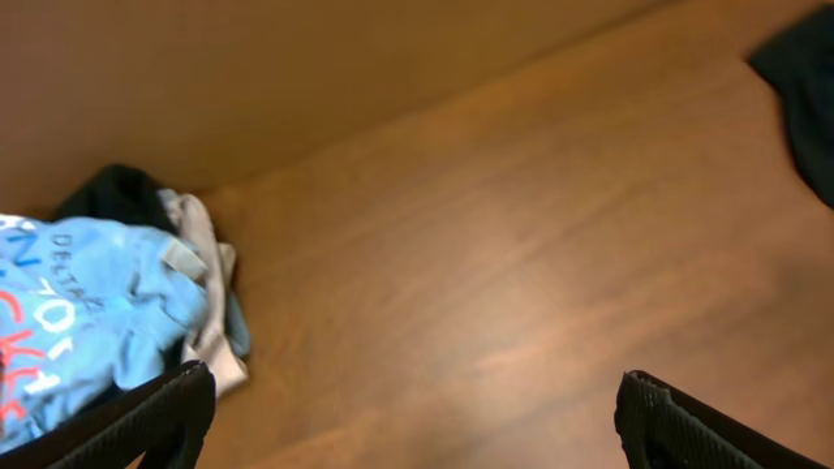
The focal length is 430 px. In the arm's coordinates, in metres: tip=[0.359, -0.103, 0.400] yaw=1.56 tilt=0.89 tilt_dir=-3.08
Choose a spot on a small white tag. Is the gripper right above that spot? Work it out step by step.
Small white tag: at (184, 261)
Where the gripper would land: (451, 420)
Gap right in the picture ≈ -0.267 m
Gap up in the picture ≈ 0.145 m
Picture right, in the arm's axes = (cos(yaw), sin(yaw)) = (cos(1.56), sin(1.56)) = (0.011, 1.000)
Picture up, in the arm's axes = (-sin(yaw), cos(yaw)) = (-1.000, 0.011)
Move = gap right × picture right + gap up × picture up = -0.267 × (0.011, 1.000) + 0.145 × (-1.000, 0.011) = (-0.148, -0.265) m
Goal = tip + move = (0.359, -0.103) + (-0.148, -0.265) = (0.211, -0.368) m
Distance to move = √((-0.148)² + (-0.265)²) = 0.304 m
Lined up (within 0.02 m)? 0.304 ≥ 0.02, so no
